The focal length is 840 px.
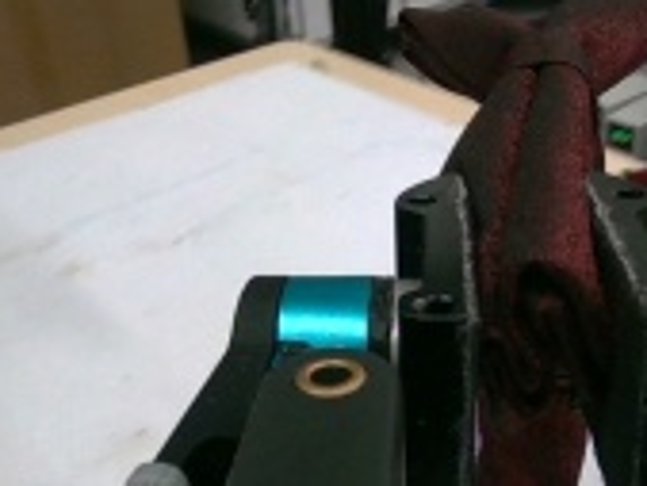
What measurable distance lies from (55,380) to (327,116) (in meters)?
0.290

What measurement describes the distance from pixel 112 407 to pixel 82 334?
0.191ft

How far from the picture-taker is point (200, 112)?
2.051ft

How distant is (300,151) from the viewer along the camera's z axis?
1.825 ft

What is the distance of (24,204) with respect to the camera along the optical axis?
1.739 feet

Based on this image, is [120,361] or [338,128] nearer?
[120,361]

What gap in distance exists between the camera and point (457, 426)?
0.079 metres

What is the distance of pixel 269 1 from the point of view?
1337 millimetres

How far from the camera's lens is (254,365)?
82 mm

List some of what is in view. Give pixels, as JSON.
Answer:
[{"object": "dark red tie", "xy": [541, 235]}]

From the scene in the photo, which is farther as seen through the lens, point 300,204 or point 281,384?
point 300,204

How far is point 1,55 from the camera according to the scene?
6.063ft

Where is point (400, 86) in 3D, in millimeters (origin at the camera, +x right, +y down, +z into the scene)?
(65, -130, 685)

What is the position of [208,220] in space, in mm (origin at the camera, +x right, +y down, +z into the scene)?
(-64, -14, 493)

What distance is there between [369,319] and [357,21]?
1439 millimetres

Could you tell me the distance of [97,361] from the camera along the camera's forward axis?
393 mm

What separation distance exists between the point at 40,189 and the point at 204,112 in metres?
0.135

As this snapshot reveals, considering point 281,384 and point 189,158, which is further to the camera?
point 189,158
